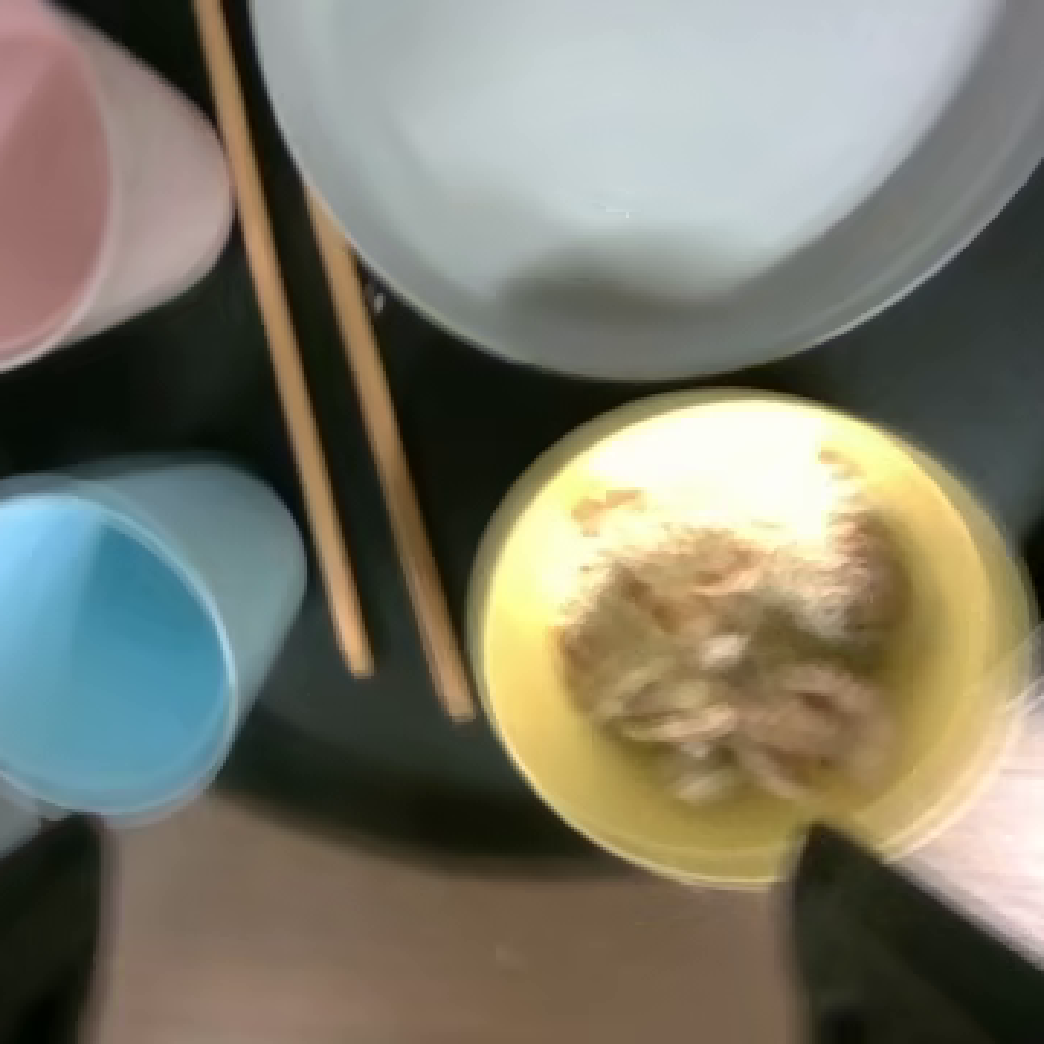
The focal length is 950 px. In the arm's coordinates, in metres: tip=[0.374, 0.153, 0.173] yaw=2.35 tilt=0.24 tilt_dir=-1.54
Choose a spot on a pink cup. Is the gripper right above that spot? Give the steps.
Pink cup: pixel (1, 178)
Spot straight below the gripper: (546, 519)
Gap right in the image ≈ -0.116 m
Gap up in the image ≈ 0.076 m
Image right, in the arm's axes = (cos(yaw), sin(yaw)) = (cos(2.35), sin(2.35)) = (-0.703, 0.711)
Image up, in the arm's axes = (-sin(yaw), cos(yaw)) = (-0.711, -0.703)
Move = gap right × image right + gap up × image up = -0.116 × (-0.703, 0.711) + 0.076 × (-0.711, -0.703) = (0.028, -0.136) m
Target = tip + move = (0.374, 0.153) + (0.028, -0.136) = (0.402, 0.017) m
Distance to move = √(0.028² + (-0.136)²) = 0.139 m
Lined up (within 0.02 m)? 0.139 ≥ 0.02, so no
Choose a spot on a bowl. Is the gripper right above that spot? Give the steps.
Bowl: pixel (691, 436)
Spot straight below the gripper: (546, 519)
Gap right in the image ≈ 0.032 m
Gap up in the image ≈ 0.021 m
Image right, in the arm's axes = (cos(yaw), sin(yaw)) = (cos(2.35), sin(2.35)) = (-0.703, 0.711)
Image up, in the arm's axes = (-sin(yaw), cos(yaw)) = (-0.711, -0.703)
Move = gap right × image right + gap up × image up = 0.032 × (-0.703, 0.711) + 0.021 × (-0.711, -0.703) = (-0.037, 0.008) m
Target = tip + move = (0.374, 0.153) + (-0.037, 0.008) = (0.337, 0.161) m
Distance to move = √((-0.037)² + 0.008²) = 0.038 m
Lined up (within 0.02 m)? 0.038 ≥ 0.02, so no
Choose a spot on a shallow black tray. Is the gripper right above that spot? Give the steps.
Shallow black tray: pixel (1019, 366)
Spot straight below the gripper: (546, 519)
Gap right in the image ≈ 0.113 m
Gap up in the image ≈ 0.036 m
Image right, in the arm's axes = (cos(yaw), sin(yaw)) = (cos(2.35), sin(2.35)) = (-0.703, 0.711)
Image up, in the arm's axes = (-sin(yaw), cos(yaw)) = (-0.711, -0.703)
Move = gap right × image right + gap up × image up = 0.113 × (-0.703, 0.711) + 0.036 × (-0.711, -0.703) = (-0.105, 0.055) m
Target = tip + move = (0.374, 0.153) + (-0.105, 0.055) = (0.269, 0.208) m
Distance to move = √((-0.105)² + 0.055²) = 0.119 m
Lined up (within 0.02 m)? 0.119 ≥ 0.02, so no
